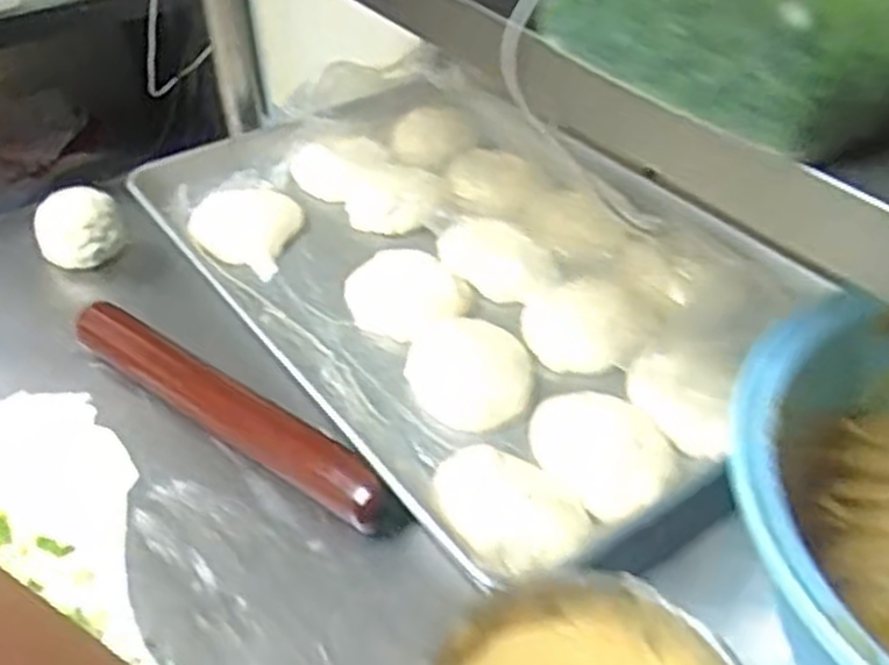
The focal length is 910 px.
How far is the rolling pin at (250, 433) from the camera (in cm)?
66.5
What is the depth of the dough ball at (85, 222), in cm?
84.4
